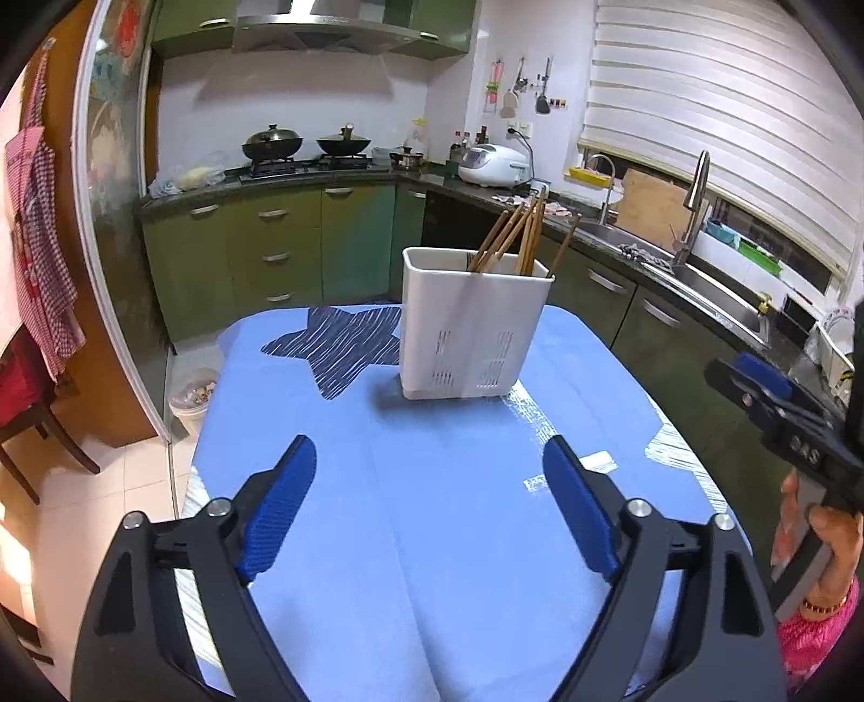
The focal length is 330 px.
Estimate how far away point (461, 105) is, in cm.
158.1
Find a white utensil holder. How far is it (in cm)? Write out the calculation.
Location: (469, 328)
Edge pixels: (401, 322), (536, 327)
Apparent span = √((536 − 401)² + (327 − 322)²) = 135 px
Real span ≈ 13.9 cm
Depth = focal length × real span ÷ apparent span = 330 × 13.9 ÷ 135 = 34.0 cm
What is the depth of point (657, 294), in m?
0.677
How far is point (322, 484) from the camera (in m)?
0.272
